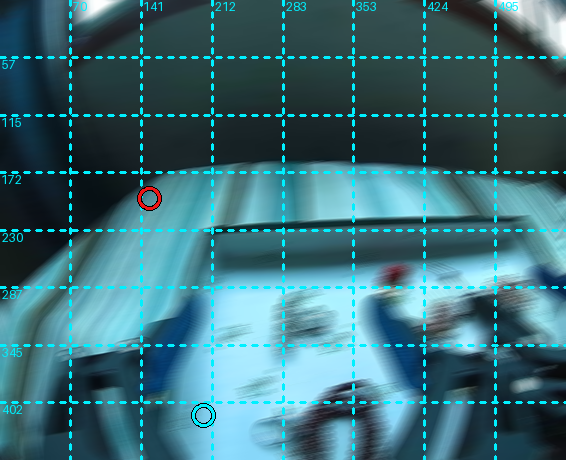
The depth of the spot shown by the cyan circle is 4.3 inches.
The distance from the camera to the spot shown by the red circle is 12.7 inches.
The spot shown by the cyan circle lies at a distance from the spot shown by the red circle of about 12.4 inches.
